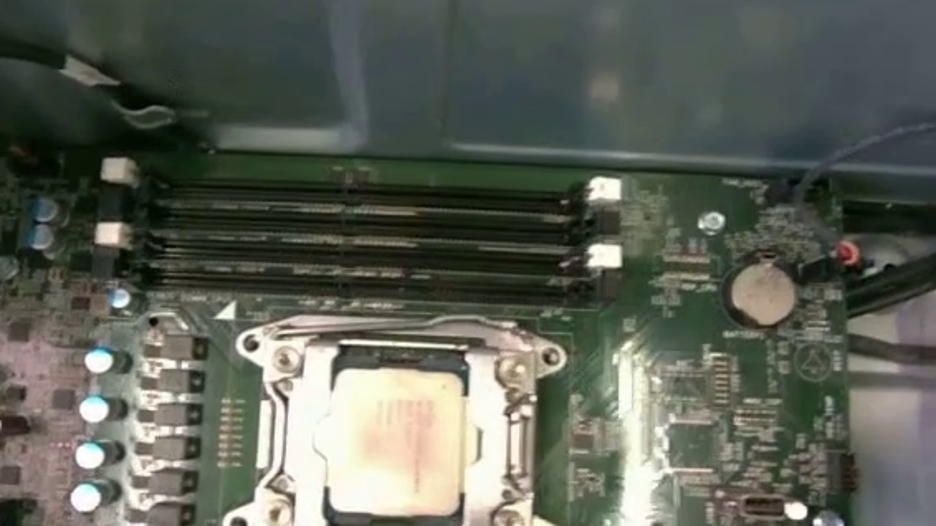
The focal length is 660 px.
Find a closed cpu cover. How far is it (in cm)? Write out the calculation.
Position in the image: (498, 435)
Edge pixels: (258, 439), (533, 445)
Size in pixels = √((533 − 258)² + (445 − 439)²) = 275 px
Actual size ≈ 8.3 cm
Distance from the camera = focal length × actual size ÷ size in pixels = 660 × 8.3 ÷ 275 = 19.9 cm
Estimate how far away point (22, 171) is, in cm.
21.4
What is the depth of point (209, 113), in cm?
19.8
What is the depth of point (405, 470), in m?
0.20
